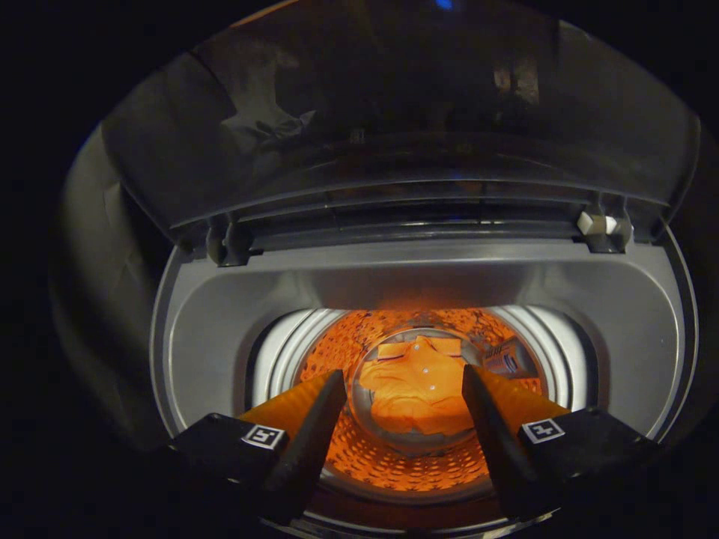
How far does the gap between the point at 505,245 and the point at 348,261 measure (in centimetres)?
7.7

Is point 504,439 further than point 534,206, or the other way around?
point 534,206

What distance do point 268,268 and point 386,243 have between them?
0.219 feet

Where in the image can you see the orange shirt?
(415, 394)

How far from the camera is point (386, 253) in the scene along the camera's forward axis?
116 millimetres

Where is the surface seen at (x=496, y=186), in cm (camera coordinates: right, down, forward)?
(6.2, -4.5, 9.5)

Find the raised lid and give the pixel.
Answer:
(396,119)

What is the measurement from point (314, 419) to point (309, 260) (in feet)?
0.293

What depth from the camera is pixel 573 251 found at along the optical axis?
0.292 feet

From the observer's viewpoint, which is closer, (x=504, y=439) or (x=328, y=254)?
(x=504, y=439)

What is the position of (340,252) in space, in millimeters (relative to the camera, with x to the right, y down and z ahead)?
(-10, -10, 124)

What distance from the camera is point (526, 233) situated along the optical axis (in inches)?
4.03

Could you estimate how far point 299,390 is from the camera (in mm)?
119

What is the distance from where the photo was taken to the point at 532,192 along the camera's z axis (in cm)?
9.2

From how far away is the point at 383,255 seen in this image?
0.116 metres

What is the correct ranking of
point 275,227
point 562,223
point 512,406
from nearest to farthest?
1. point 512,406
2. point 562,223
3. point 275,227

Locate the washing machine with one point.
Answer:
(216, 336)

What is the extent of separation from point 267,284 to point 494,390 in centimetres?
14.3

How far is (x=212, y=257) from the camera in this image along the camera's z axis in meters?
0.139

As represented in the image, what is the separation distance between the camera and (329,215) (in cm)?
13.4
